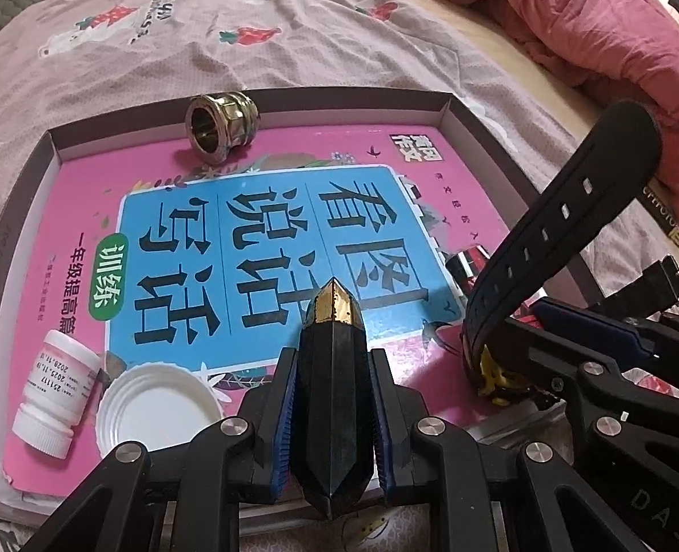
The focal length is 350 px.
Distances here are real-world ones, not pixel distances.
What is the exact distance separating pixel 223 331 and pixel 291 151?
0.414 feet

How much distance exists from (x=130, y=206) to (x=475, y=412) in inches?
8.12

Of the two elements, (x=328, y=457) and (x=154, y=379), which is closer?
(x=328, y=457)

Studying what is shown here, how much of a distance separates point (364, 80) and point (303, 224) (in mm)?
212

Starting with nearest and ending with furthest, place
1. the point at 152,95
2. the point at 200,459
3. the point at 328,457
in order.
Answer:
1. the point at 200,459
2. the point at 328,457
3. the point at 152,95

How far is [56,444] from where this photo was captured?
3.43 inches

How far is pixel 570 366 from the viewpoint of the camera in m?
0.09

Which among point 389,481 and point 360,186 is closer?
point 389,481

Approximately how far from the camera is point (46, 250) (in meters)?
0.15

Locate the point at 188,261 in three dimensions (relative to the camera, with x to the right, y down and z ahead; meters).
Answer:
(-0.073, -0.007, 0.159)

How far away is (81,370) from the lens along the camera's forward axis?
0.10 metres

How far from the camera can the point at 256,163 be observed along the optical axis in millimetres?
204

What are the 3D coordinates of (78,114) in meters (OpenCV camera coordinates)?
(-0.227, -0.139, 0.220)

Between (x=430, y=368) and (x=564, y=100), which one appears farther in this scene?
(x=564, y=100)

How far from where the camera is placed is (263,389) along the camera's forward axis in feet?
0.32

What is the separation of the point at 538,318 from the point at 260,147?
0.613 ft

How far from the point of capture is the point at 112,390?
0.345 ft

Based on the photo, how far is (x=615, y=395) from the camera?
0.07m

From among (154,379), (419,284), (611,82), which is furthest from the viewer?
(611,82)

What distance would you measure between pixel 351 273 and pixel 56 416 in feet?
0.47

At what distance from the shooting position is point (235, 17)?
352 millimetres

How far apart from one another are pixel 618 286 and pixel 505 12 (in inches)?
29.13

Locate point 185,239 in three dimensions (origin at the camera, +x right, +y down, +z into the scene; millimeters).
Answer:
(-78, -18, 166)
